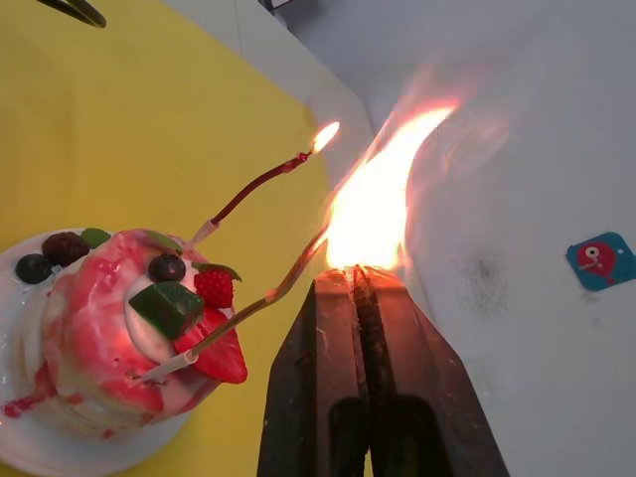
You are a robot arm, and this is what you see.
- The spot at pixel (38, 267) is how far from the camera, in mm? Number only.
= 182
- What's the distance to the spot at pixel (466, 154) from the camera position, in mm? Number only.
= 705
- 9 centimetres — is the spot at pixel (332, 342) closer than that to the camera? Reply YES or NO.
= YES
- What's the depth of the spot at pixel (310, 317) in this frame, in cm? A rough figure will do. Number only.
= 7
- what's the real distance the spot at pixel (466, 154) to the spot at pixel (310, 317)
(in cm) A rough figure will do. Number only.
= 71
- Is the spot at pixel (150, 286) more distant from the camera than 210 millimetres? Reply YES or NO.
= NO
